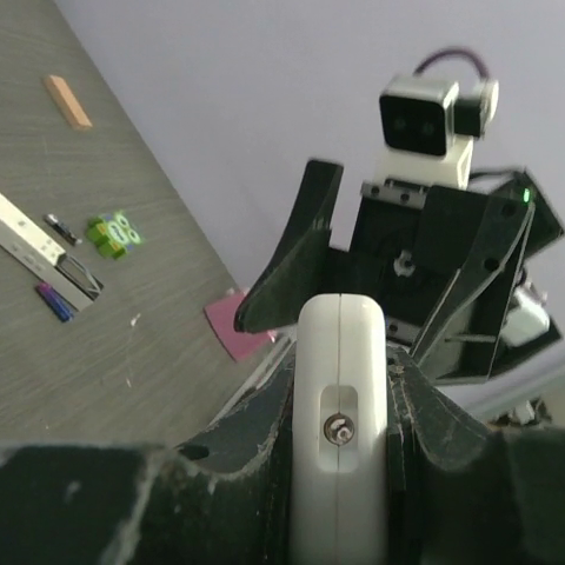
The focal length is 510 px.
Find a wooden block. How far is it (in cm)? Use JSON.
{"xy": [60, 91], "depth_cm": 67.5}
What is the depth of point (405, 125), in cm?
29.9
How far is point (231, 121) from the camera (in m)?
0.85
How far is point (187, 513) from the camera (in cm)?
4.5
